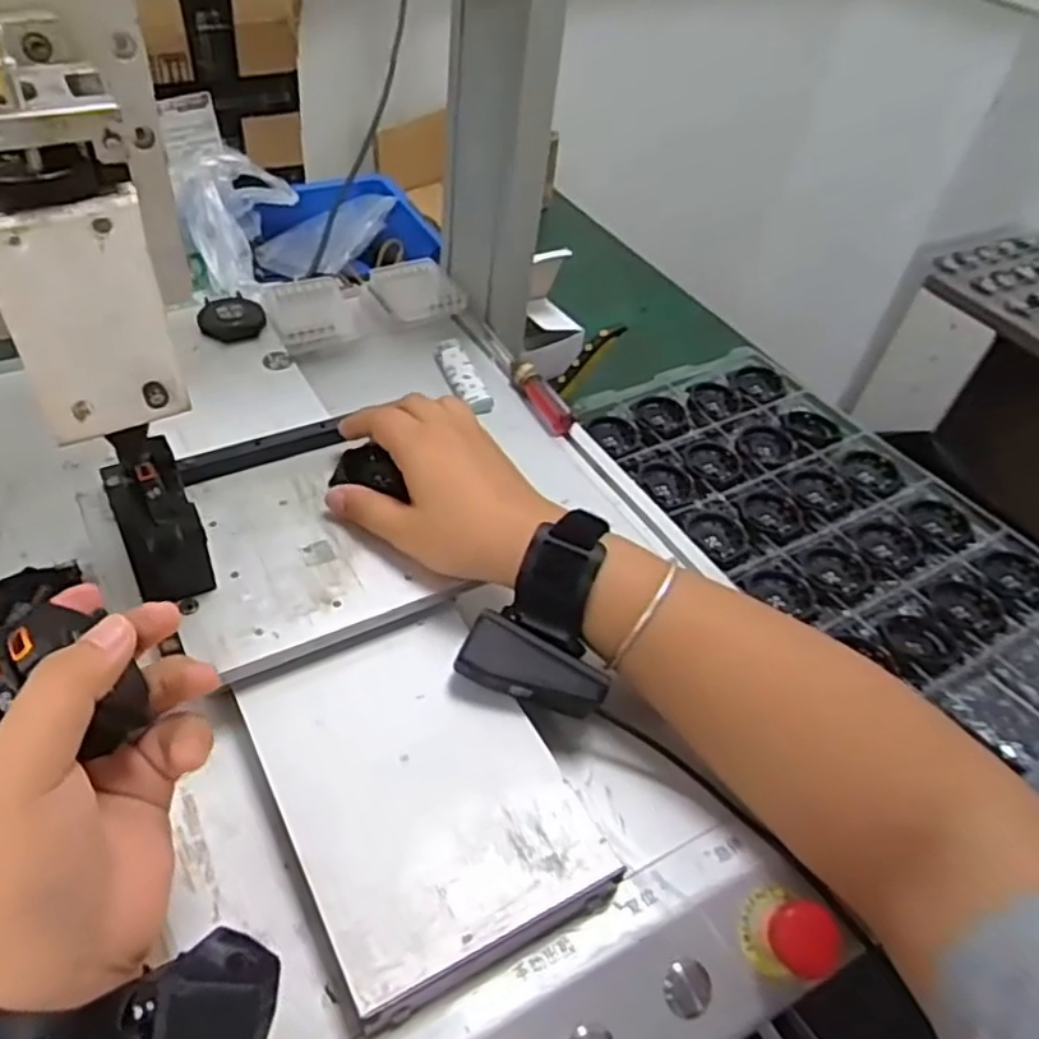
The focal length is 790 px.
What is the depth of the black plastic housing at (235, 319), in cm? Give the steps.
Endpoints: (196, 319), (266, 319)
True size ~ 5.3 cm
Size in pixels = 266 - 196 = 70 px
Depth = focal length * true size / size in pixels = 790 * 5.3 / 70 = 59.8 cm
